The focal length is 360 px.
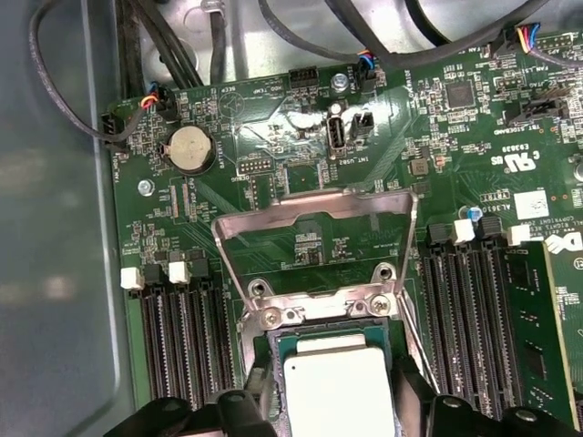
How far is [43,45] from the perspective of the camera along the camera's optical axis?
135 millimetres

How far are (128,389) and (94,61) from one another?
0.151 metres

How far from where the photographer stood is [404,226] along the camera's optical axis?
15.7cm

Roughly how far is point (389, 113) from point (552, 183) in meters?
0.076

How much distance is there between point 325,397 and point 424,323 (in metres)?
0.051

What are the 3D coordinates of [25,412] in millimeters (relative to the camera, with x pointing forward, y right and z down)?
(108, -80, 56)

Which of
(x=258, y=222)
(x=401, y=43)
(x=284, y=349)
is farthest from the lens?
(x=401, y=43)

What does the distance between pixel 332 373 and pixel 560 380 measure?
0.079 m

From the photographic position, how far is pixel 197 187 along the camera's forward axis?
16.5 centimetres

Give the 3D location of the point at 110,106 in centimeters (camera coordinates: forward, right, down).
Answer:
(17.0, -8.5, -5.6)

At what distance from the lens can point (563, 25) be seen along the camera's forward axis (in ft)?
0.550

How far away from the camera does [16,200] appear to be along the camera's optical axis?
4.55 inches

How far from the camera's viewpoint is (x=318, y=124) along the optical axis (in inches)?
6.39

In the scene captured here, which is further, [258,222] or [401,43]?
[401,43]

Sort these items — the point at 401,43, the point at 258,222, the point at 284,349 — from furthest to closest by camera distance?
the point at 401,43, the point at 284,349, the point at 258,222

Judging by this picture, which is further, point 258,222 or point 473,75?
point 473,75

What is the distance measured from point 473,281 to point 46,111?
182 mm

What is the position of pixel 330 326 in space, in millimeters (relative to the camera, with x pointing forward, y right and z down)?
(151, 17, 42)

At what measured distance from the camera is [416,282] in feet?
0.507

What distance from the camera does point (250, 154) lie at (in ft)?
0.537

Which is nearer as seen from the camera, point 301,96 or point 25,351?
point 25,351

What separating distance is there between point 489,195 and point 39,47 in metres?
0.187

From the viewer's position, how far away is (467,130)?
0.517ft
